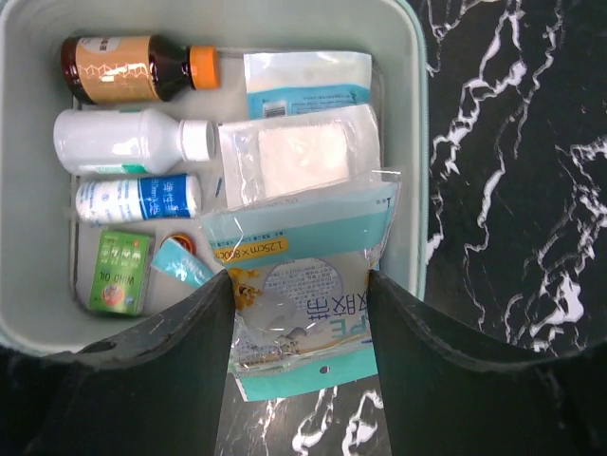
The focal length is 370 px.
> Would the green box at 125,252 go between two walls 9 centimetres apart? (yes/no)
Yes
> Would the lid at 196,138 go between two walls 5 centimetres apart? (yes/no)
Yes
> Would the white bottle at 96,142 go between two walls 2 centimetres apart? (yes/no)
No
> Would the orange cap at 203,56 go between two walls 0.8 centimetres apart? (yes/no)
No
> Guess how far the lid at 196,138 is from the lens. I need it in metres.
0.253 metres
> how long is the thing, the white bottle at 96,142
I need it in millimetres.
102 millimetres
